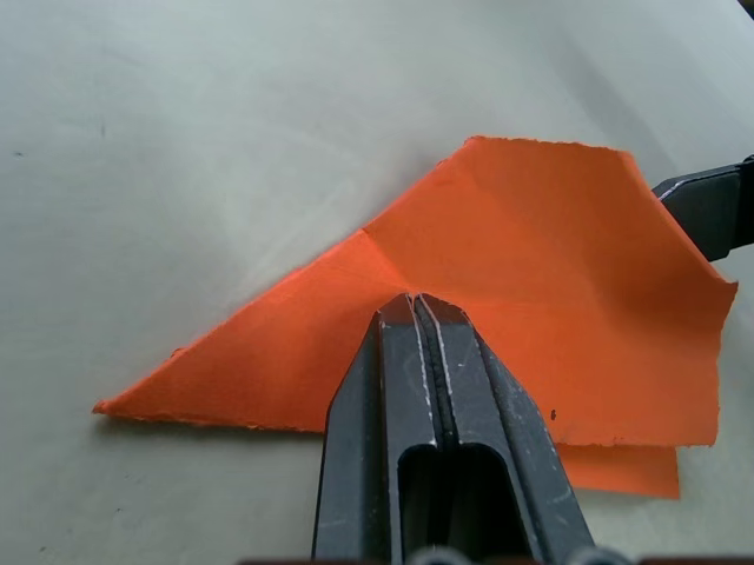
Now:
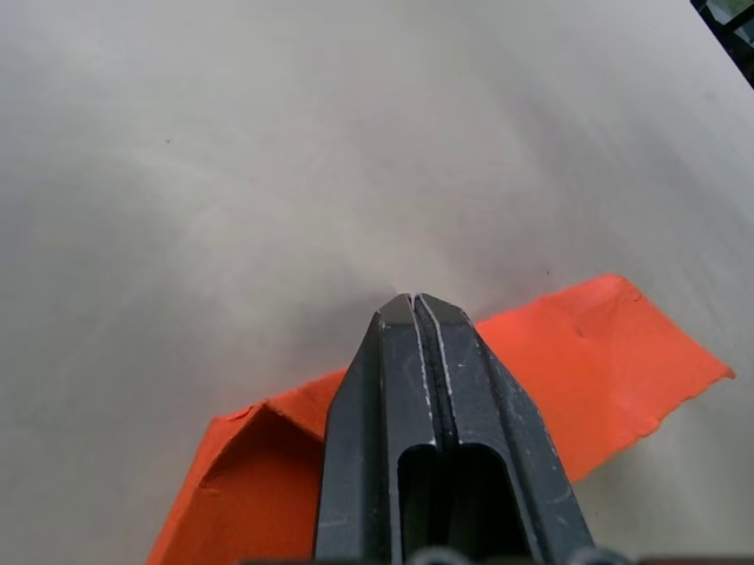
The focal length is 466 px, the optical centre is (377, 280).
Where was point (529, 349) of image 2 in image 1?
[595, 316]
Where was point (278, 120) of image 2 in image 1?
[388, 115]
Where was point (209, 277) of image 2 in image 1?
[338, 225]
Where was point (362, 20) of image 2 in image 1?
[453, 41]
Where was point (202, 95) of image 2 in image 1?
[331, 92]
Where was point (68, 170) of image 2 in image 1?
[241, 138]
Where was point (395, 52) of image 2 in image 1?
[480, 68]
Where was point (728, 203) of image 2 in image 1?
out of view
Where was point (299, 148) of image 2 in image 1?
[404, 138]
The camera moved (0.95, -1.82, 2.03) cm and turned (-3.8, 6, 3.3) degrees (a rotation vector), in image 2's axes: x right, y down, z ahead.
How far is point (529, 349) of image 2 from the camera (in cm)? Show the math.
In image 1: (595, 316)
Lens distortion: small
Without the rotation = (595, 316) rotated by (3.8, -6, -3.3) degrees = (538, 273)
Disparity in y = 273 - 349 = -76 px
Pixels from centre = 273 - 280 = -7 px
Depth = (focal length * move down - pixels from centre * move ahead) / disparity = (466 * (-1.82) - (-7) * 2.03) / (-76) = (-848.12 - (-14.21)) / (-76) = -833.91 / (-76) = 11.0 cm
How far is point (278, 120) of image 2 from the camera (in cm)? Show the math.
In image 1: (388, 115)
Lens distortion: small
Without the rotation = (388, 115) rotated by (3.8, -6, -3.3) degrees = (328, 80)
Disparity in x = 328 - 278 = 50 px
Pixels from centre = 328 - 377 = -49 px
Depth = (focal length * move right - pixels from centre * move ahead) / disparity = (466 * 0.95 - (-49) * 2.03) / 50 = (442.7 - (-99.47)) / 50 = 542.17 / 50 = 10.8 cm
